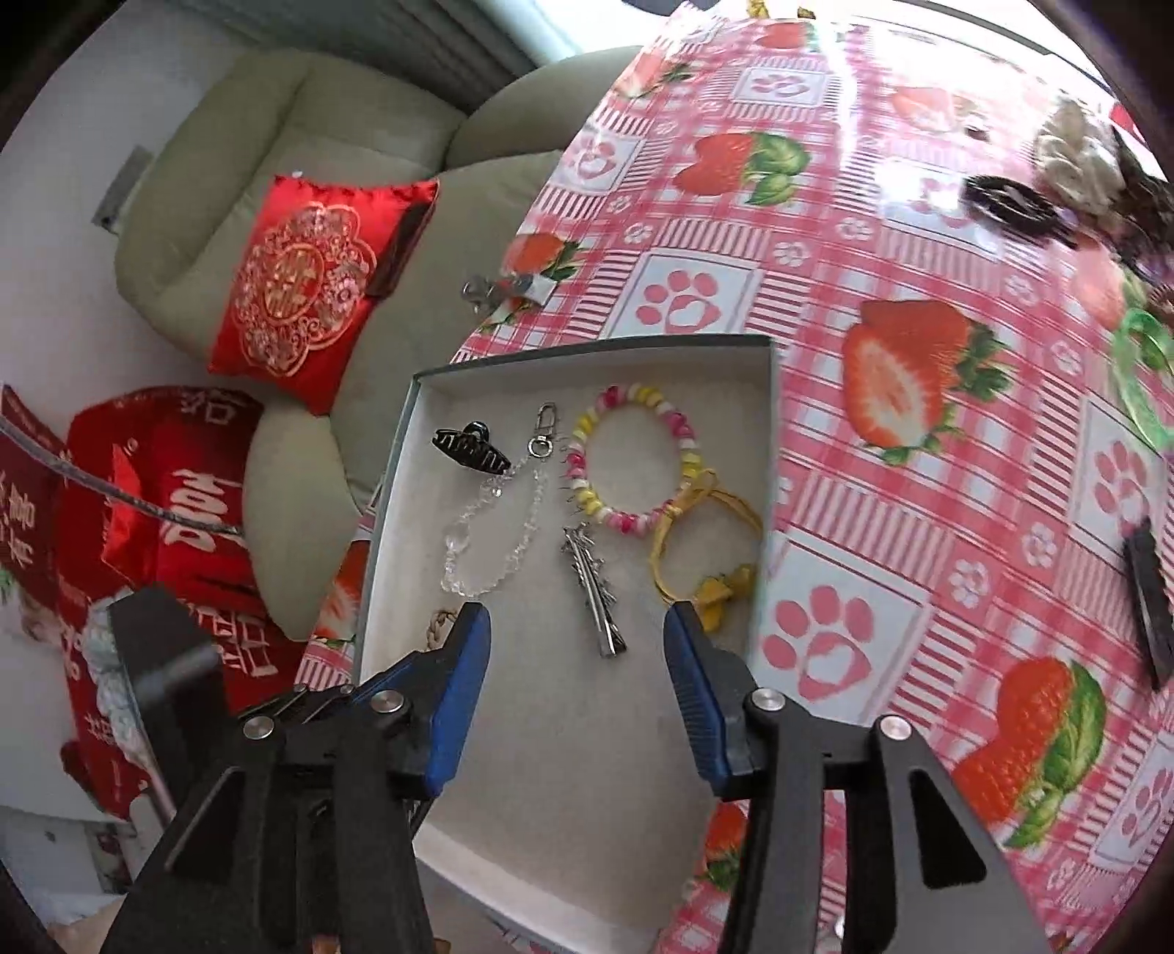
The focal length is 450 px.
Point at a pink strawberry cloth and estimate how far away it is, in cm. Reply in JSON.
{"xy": [764, 177], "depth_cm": 20.5}
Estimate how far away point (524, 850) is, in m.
0.19
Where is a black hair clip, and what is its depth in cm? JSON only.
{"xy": [470, 448], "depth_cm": 23.9}
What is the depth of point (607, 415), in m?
0.22
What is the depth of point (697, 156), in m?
0.23
